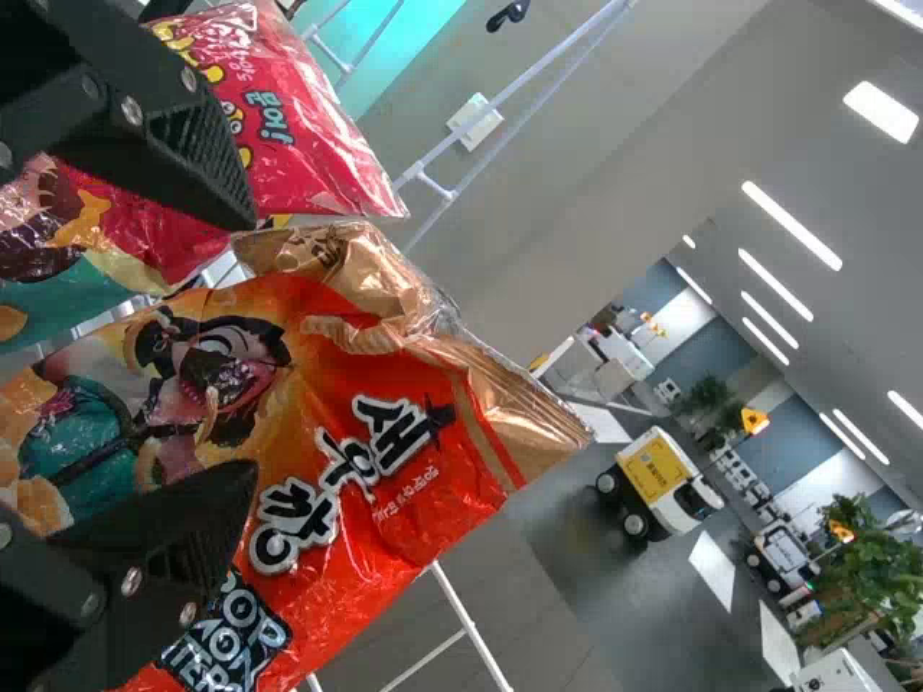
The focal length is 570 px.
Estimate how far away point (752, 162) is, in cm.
170.7
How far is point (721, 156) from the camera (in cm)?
157.5
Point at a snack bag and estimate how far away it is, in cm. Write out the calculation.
Position in the image: (328, 368)
Opposite edges: (163, 302), (388, 602)
Size in pixels = √((388 − 163)² + (602 − 302)²) = 375 px
Actual size ≈ 12.3 cm
Distance from the camera = focal length × actual size / size in pixels = 570 × 12.3 / 375 = 18.7 cm
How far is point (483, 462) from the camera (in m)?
0.176
